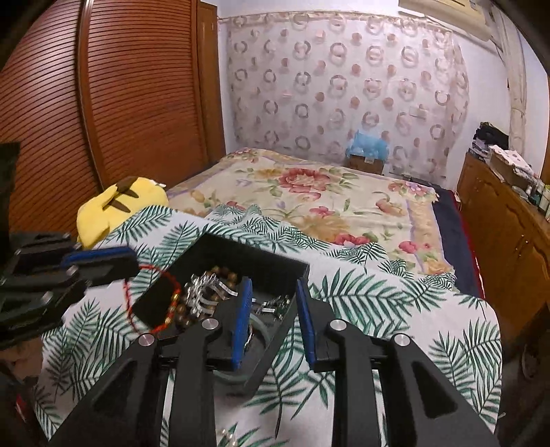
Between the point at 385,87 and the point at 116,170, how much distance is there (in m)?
1.99

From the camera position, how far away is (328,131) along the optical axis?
69.25 inches

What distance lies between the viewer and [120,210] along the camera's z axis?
564 mm

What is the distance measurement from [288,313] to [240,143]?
230.9 cm

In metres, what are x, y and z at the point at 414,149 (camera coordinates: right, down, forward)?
(1.245, -0.737, 1.475)

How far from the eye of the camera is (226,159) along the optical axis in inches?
50.28

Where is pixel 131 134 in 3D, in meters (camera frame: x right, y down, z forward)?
(-0.651, -0.449, 0.736)

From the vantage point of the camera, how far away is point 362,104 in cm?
149.1

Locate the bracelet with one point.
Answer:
(153, 299)

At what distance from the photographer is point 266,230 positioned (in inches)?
26.97

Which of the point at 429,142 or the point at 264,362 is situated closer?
the point at 264,362

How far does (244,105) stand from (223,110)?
0.25 meters

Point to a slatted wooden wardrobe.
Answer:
[103, 103]

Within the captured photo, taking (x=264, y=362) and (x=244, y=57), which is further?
(x=244, y=57)

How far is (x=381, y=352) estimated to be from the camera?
0.06 metres

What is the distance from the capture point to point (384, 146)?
1571 millimetres

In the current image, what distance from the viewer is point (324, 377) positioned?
6.19 inches

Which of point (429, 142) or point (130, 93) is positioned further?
point (429, 142)

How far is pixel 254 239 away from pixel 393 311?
0.691 ft
